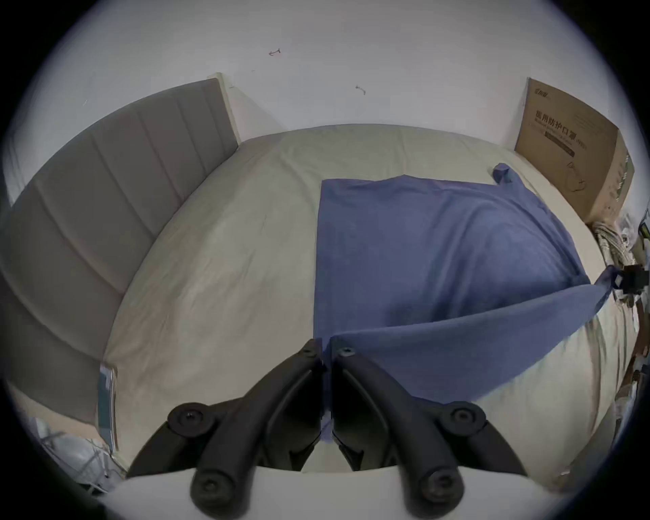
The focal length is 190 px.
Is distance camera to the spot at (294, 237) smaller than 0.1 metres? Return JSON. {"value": false}
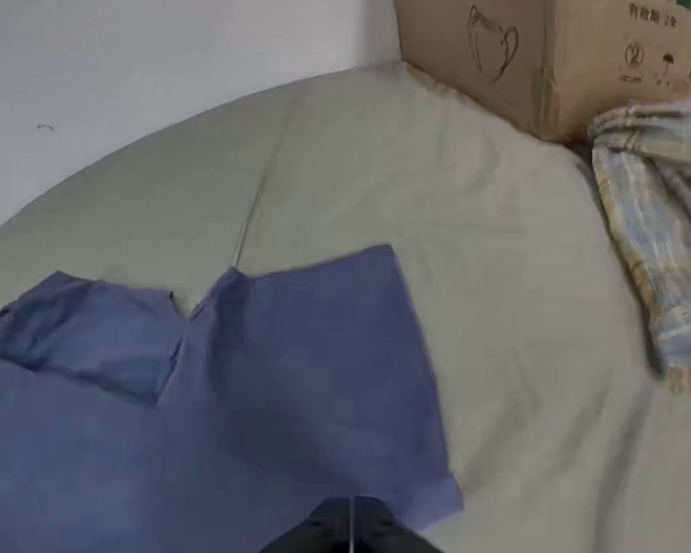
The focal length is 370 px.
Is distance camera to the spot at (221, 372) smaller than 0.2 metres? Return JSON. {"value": false}
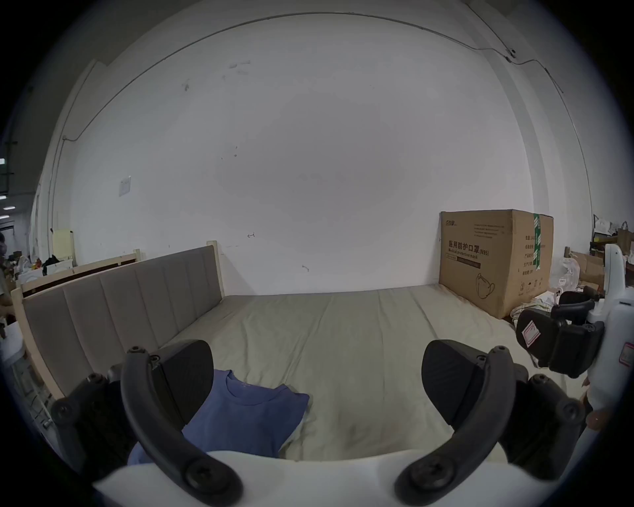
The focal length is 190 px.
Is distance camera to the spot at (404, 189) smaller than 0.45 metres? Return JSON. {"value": false}
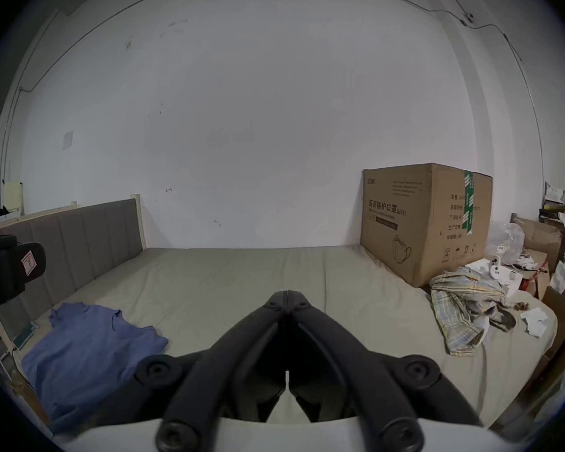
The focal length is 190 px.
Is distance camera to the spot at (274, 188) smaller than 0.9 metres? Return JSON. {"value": false}
